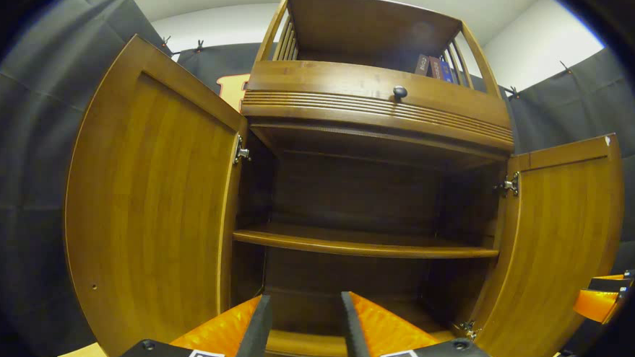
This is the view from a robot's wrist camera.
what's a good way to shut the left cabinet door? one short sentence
push gently on its outer edge and swing it in toward the cabinet on its hinges.
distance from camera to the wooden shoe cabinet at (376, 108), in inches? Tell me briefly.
Looks like 15.3 inches.
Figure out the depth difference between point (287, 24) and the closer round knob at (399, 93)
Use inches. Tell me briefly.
About 8.4 inches further away.
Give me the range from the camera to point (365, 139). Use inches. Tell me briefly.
About 16.4 inches from the camera.
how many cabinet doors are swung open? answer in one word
two
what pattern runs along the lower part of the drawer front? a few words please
horizontal grooves
